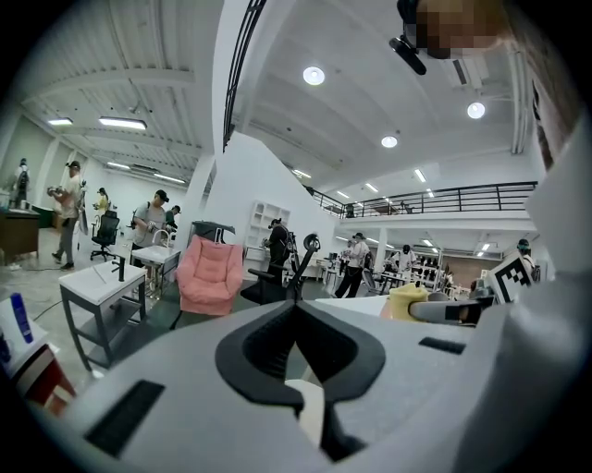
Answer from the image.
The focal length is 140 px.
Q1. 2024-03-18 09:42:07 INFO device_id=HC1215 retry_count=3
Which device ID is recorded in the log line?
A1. The device ID in the log line is HC1215.

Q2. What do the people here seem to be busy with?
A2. Possibly working with equipment at tables

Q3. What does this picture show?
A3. It shows a wide-angle view from a gripper-mounted camera of a large, bright indoor workspace with people, tables and chairs.

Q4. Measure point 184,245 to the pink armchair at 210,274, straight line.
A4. 1.17 metres.

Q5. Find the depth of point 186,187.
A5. 4.29 metres.

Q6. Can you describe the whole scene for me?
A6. A fisheye view looks past a dark gripper into a bright, white-walled hall with a high ceiling and a railed upper level. Several people, many of them in caps, stand around the room near tables and equipment. A pink padded armchair, some office chairs and a small grey-framed table are also in view.

